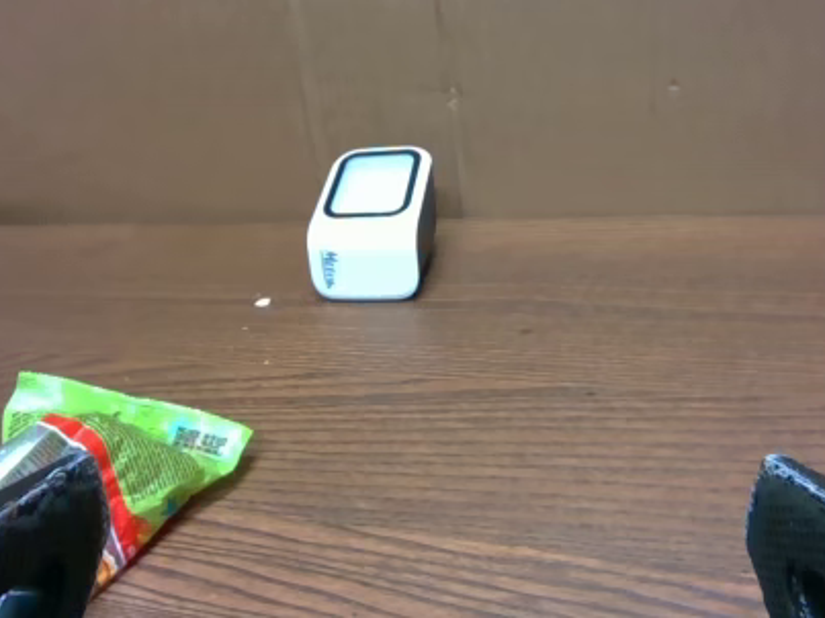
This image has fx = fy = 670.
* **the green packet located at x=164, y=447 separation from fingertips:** 306 mm
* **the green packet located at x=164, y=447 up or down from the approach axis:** down
